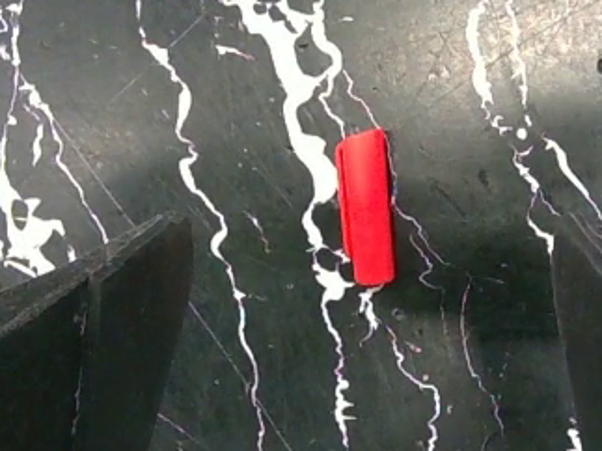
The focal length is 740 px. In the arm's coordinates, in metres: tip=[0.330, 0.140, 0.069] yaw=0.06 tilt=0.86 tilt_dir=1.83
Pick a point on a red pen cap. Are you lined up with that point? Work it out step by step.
Red pen cap: pixel (362, 155)
Going straight down, the gripper lands at: (422, 197)
Gap right in the picture ≈ -0.014 m
Gap up in the picture ≈ 0.012 m
Picture right, in the arm's axes = (cos(yaw), sin(yaw)) = (cos(0.06), sin(0.06)) = (0.998, 0.060)
Picture up, in the arm's axes = (-sin(yaw), cos(yaw)) = (-0.060, 0.998)
Move = gap right × picture right + gap up × picture up = -0.014 × (0.998, 0.060) + 0.012 × (-0.060, 0.998) = (-0.015, 0.011) m
Target = tip + move = (0.330, 0.140) + (-0.015, 0.011) = (0.315, 0.151) m
Length of the move = √((-0.015)² + 0.011²) = 0.019 m
Lined up (within 0.02 m)? 0.019 < 0.02, so yes
